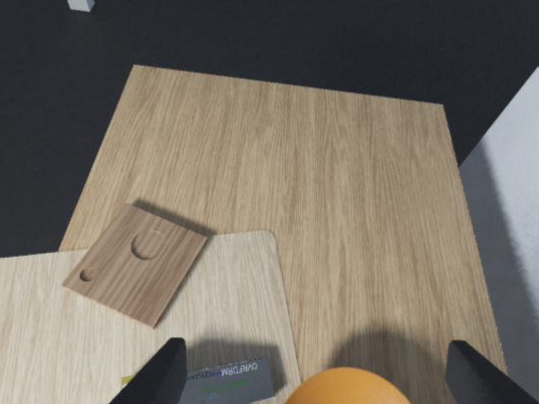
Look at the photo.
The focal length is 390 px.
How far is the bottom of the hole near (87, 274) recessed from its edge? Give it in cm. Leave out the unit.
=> 0.4
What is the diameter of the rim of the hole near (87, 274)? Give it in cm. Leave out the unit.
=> 1.9
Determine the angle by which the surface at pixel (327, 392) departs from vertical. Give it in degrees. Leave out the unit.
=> 42
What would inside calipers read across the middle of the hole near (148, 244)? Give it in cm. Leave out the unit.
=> 4.4
